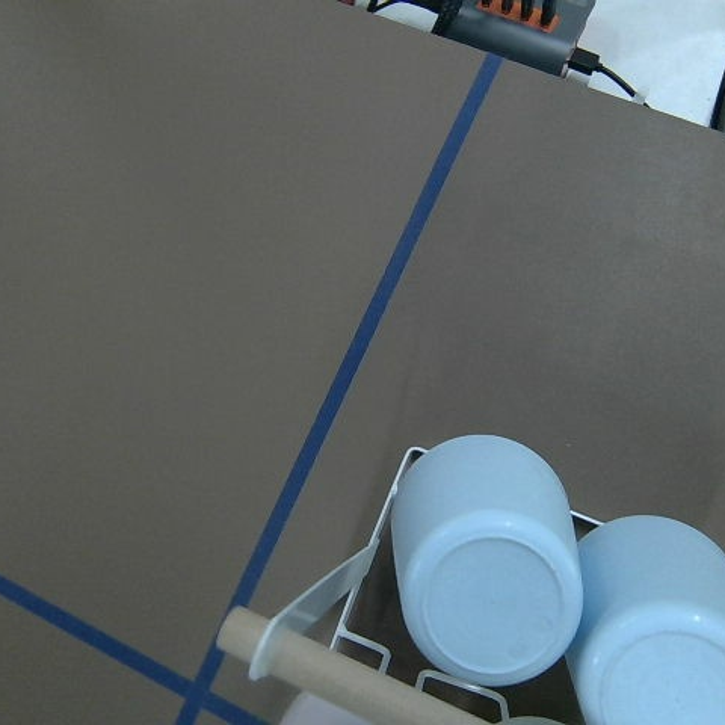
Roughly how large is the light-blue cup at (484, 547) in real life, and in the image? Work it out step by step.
Real size ≈ 9.0 cm
Endpoints: (468, 437), (505, 685)
Size in the image = sqrt((505 - 468)^2 + (685 - 437)^2) = 251 px
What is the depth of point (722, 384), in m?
0.369
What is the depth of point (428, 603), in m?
0.218
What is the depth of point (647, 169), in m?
0.389
